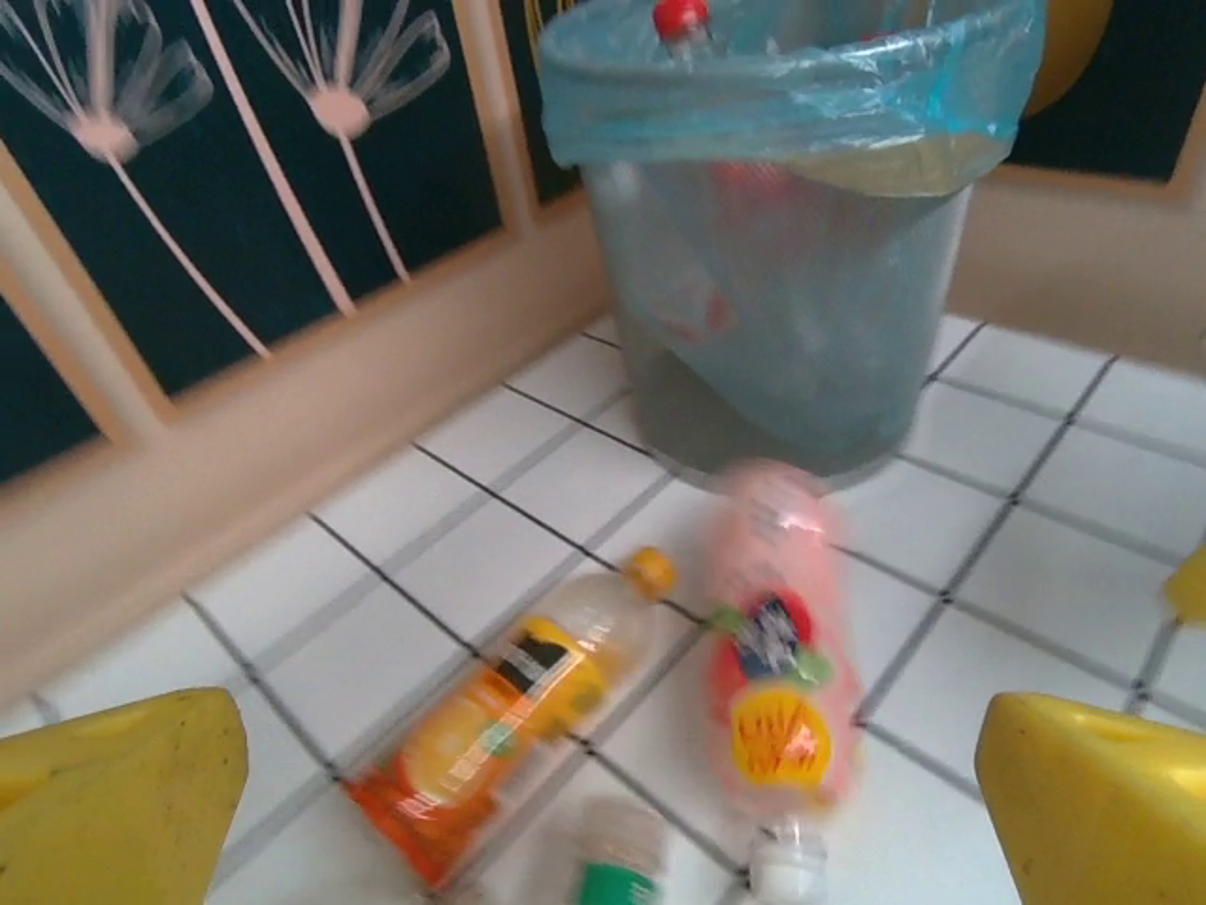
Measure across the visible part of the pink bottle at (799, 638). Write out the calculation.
Real size ≈ 6.2 cm
Opposite edges: (717, 640), (847, 638)
Apparent size = √((847 − 717)² + (640 − 638)²) = 130 px
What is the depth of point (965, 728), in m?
0.371
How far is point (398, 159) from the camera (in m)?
0.561
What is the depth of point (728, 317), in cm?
42.4
